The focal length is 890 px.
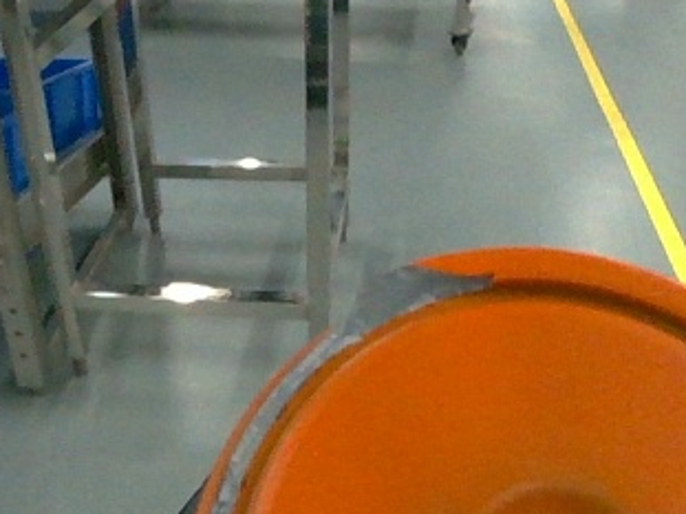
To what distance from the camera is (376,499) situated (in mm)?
83

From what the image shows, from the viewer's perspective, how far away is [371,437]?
0.083 m

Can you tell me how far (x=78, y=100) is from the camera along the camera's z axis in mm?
2070

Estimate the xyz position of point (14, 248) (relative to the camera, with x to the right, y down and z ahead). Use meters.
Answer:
(-0.550, -0.013, 1.489)

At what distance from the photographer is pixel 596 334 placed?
0.254ft

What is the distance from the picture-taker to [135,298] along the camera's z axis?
5.261 ft

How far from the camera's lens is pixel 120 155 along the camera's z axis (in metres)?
2.073

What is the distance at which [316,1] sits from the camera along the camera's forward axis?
4.299 feet

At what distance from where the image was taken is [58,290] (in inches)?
63.56

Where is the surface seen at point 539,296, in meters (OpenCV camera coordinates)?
(0.017, 0.004, 0.079)

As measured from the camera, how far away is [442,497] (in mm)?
83

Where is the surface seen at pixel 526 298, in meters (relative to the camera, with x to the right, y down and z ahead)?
(0.016, 0.004, 0.079)
